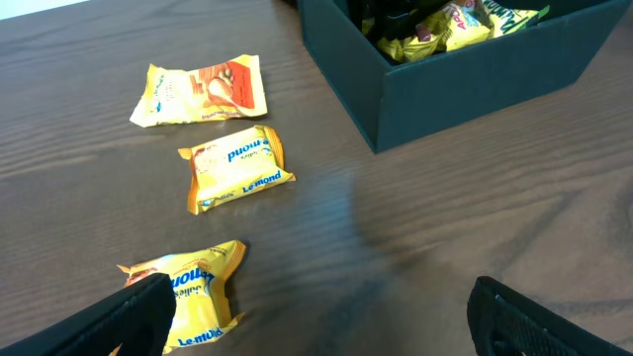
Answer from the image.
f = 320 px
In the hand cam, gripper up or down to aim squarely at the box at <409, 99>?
up

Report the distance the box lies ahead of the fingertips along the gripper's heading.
approximately 15.5 cm

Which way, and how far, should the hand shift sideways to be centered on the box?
right by 6.4 cm

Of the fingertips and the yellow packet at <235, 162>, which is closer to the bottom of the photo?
the fingertips

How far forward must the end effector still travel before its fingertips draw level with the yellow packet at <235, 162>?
approximately 14.9 cm

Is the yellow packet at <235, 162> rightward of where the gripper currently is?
no

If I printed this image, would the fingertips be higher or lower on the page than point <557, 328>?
higher

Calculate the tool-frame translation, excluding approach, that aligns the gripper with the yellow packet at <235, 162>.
left by 6.1 cm, down by 2.2 cm

